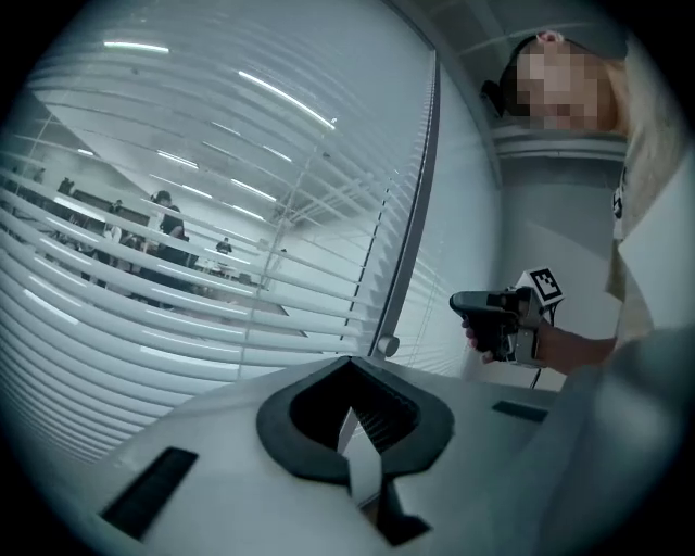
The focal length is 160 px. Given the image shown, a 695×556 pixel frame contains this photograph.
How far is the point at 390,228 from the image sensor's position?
0.229m

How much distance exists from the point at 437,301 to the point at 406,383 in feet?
1.207

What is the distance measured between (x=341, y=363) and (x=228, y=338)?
0.116 metres

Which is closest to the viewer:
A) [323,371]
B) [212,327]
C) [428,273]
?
[323,371]

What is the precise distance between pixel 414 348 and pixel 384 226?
11.16 inches

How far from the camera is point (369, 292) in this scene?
0.741 ft

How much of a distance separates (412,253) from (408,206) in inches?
2.91

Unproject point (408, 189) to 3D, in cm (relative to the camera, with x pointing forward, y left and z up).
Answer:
(23.5, -9.5, 14.2)

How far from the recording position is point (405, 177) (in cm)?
23.4

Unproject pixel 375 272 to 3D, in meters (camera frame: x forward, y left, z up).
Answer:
(0.227, -0.036, 0.009)

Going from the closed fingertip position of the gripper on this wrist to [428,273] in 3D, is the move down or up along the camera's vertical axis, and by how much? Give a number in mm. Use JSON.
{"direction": "up", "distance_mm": 64}

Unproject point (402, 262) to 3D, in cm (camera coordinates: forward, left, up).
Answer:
(22.6, -7.5, 2.3)

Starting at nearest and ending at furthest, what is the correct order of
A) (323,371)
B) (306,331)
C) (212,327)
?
(323,371)
(212,327)
(306,331)

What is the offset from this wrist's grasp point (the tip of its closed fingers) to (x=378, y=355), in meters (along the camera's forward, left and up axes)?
(0.111, -0.034, -0.058)

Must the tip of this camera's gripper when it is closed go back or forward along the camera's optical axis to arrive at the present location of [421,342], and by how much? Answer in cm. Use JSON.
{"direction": "forward", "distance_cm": 25.5}

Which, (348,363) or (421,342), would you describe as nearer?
(348,363)

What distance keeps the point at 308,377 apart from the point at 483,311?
10.07 inches

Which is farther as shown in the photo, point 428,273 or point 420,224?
point 428,273

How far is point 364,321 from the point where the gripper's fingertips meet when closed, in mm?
114

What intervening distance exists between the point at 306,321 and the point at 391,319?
11.9 cm

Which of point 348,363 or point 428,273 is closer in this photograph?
point 348,363

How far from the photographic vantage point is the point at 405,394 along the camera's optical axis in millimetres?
59

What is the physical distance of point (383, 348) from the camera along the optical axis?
0.215 metres

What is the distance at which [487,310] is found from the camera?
0.199 meters

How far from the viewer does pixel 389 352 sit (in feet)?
0.728

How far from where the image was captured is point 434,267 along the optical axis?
1.160 ft

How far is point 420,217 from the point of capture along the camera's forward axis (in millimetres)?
239
